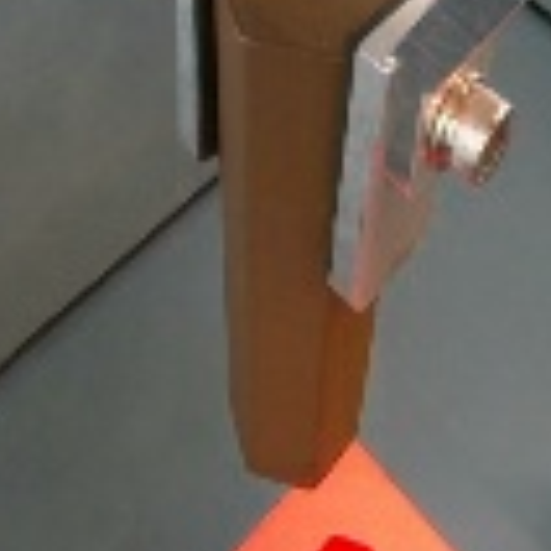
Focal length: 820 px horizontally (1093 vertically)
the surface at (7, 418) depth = 43.3cm.
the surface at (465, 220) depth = 52.2cm.
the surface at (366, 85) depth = 12.1cm.
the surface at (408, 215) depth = 14.2cm.
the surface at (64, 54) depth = 45.4cm.
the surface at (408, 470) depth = 43.5cm.
